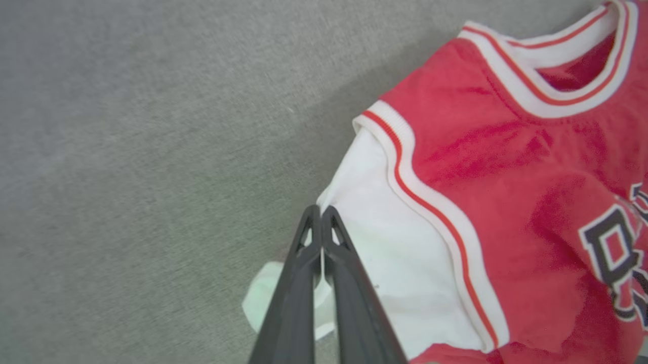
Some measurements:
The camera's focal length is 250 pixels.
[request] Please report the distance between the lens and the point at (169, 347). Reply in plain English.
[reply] The camera's distance to the point at (169, 347) comes out to 14.2 centimeters.
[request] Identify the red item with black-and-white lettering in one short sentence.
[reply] It is a sports jersey.
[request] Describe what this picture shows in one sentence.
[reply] A dark two-fingered gripper is over a grey surface, near a red jersey with white trim and some white fabric.
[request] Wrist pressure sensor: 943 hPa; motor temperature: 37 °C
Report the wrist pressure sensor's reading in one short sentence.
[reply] The wrist pressure sensor reads 943 hPa.
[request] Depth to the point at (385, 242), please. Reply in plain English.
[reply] In camera coordinates, the point at (385, 242) has a depth of 12.7 centimeters.
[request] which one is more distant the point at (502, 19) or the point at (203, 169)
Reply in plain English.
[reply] Given the point at (502, 19) and the point at (203, 169), the farther one from the lens is the point at (502, 19).
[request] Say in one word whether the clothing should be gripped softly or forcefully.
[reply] Softly
